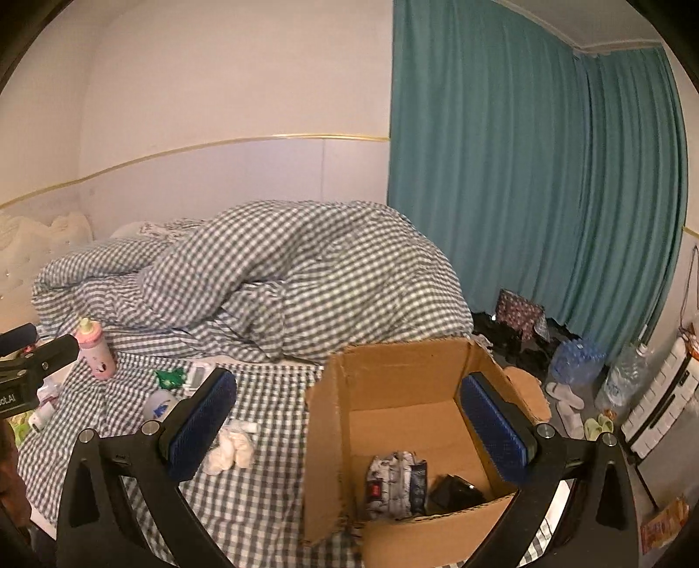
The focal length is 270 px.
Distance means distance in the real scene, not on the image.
The Euclidean distance from point (416, 136) to point (265, 74) measures eighty-six centimetres.
From the viewpoint, point (512, 356) is farther than point (195, 114) by approximately forty-four centimetres.
The estimated distance from point (195, 114) to point (406, 205) is one hundred twenty-seven centimetres.
The distance between the camera and point (406, 205) comes out to one hundred forty centimetres.
